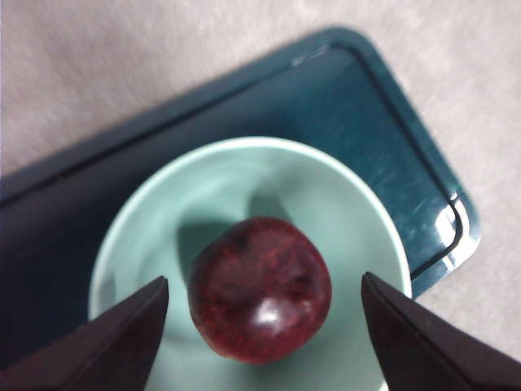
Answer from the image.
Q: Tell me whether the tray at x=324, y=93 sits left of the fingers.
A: no
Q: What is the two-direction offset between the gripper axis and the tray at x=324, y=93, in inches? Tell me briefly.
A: It's 1.3in right and 2.0in up.
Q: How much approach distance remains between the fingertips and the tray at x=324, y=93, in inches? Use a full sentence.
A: The forward distance from the fingertips along the gripper's axis to the tray at x=324, y=93 is 5.1in.
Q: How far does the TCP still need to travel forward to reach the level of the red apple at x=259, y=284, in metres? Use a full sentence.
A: The forward distance from the fingertips along the gripper's axis to the red apple at x=259, y=284 is 0.013m.
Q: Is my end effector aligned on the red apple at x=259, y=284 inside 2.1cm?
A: yes
